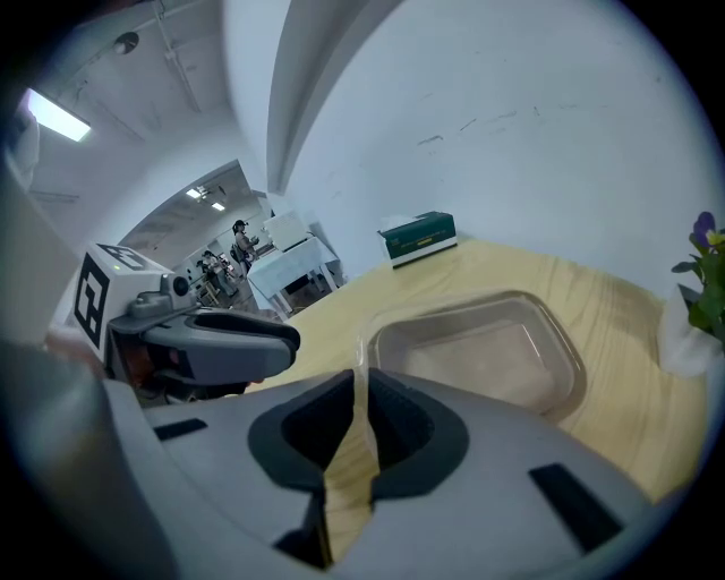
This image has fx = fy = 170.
Q1. how much behind point (510, 249) is point (214, 282)
Report lengths in cm. Round it. Don't use digits.
A1. Three hundred thirty-five centimetres

Q2. For point (242, 197) and point (378, 266), which is farther from the camera?
A2. Point (242, 197)

Q3. What is the true 3D distance from point (489, 225) to point (214, 282) (cm)? Round it. Don't use digits.
A3. Five hundred twenty-four centimetres

Q4. Depth to point (489, 225), please. Report lengths in cm. Round it. Don't use digits.
A4. Thirty-one centimetres

Q5. Say which is nearer to the lens: point (349, 333) or point (306, 264).
A5. Point (349, 333)

Q6. If you stretched a string from point (306, 264) straight to point (349, 333), how long would it be (cm)? Round it. Don't use digits.
A6. One hundred fifteen centimetres

